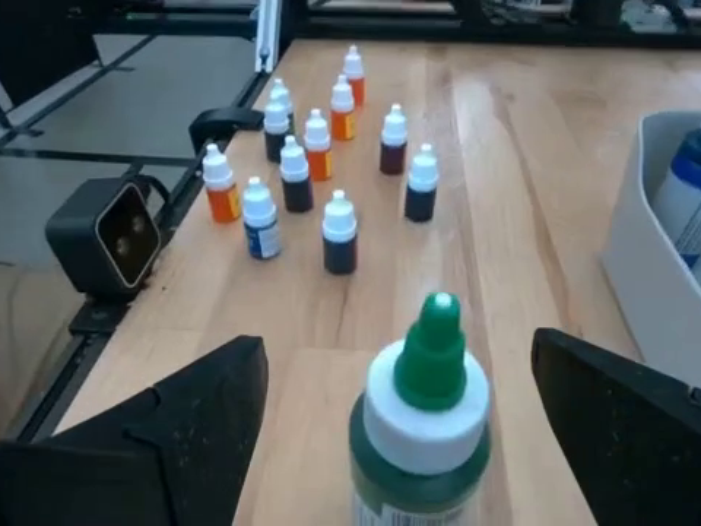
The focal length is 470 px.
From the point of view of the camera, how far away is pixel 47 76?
94.32 inches

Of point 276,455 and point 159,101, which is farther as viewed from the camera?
point 159,101

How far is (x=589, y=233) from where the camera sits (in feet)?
0.95

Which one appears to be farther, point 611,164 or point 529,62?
point 529,62

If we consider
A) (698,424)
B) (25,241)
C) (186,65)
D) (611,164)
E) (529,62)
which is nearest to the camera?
(698,424)

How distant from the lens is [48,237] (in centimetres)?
21.8

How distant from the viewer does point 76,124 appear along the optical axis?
220.1cm

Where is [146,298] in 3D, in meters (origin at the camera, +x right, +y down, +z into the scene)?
(-0.108, 0.019, 0.252)

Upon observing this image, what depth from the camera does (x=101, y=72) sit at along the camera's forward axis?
2684 millimetres

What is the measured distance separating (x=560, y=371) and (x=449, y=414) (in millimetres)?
24

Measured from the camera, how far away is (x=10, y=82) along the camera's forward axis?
2.19m

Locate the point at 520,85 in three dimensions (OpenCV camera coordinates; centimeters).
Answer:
(16.7, -17.4, 46.1)

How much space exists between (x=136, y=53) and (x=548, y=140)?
316.2 cm

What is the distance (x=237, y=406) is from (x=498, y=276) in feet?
0.67

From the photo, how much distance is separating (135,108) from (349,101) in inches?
91.32

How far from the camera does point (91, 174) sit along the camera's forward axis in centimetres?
188.1

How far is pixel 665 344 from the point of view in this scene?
19.6cm

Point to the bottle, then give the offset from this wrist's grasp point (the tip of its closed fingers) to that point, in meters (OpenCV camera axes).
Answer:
[427, 409], offset (0.003, 0.011, -0.014)
